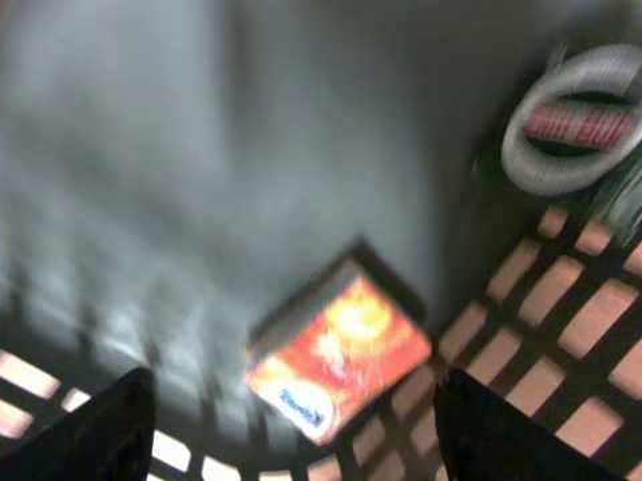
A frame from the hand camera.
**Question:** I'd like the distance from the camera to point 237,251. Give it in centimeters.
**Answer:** 20.5 cm

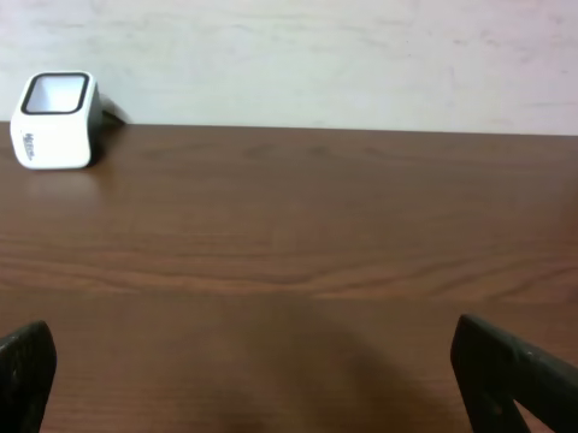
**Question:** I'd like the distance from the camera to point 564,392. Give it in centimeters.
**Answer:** 6.9 cm

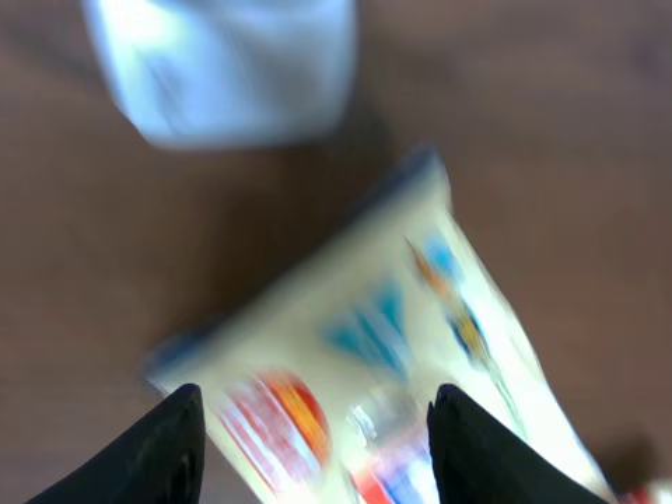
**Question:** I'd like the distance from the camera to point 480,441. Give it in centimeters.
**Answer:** 7.1 cm

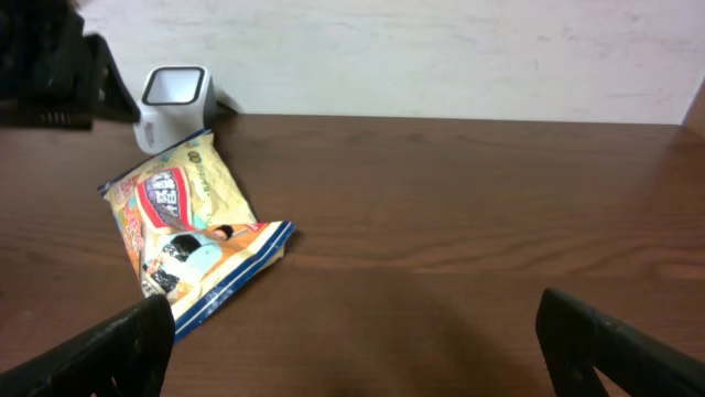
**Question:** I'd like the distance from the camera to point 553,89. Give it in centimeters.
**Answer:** 56.0 cm

